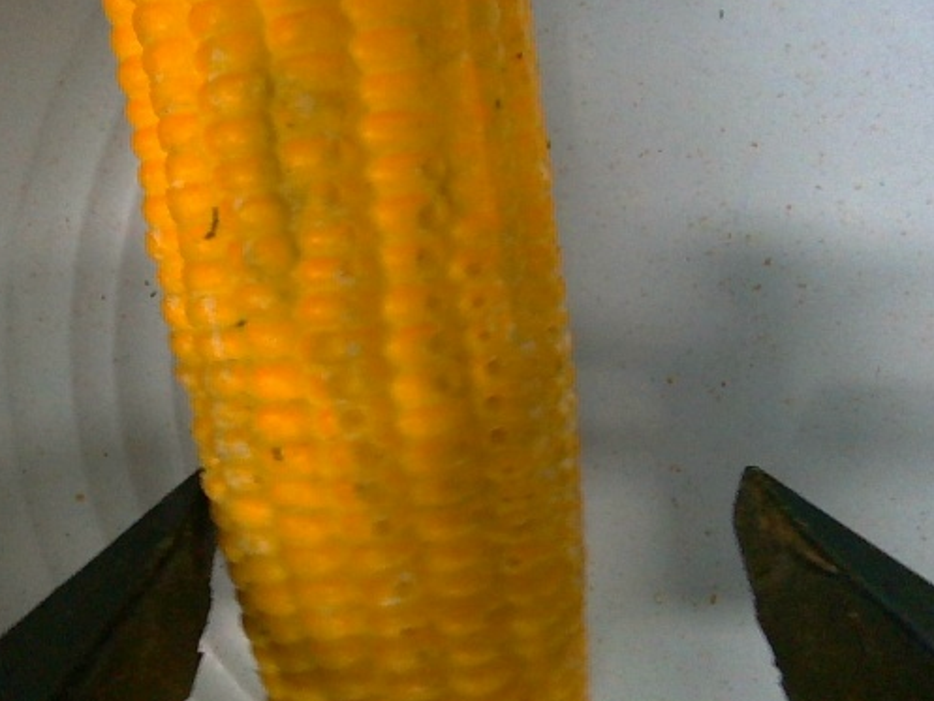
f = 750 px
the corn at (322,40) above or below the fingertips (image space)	above
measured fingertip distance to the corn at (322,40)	5.9 cm
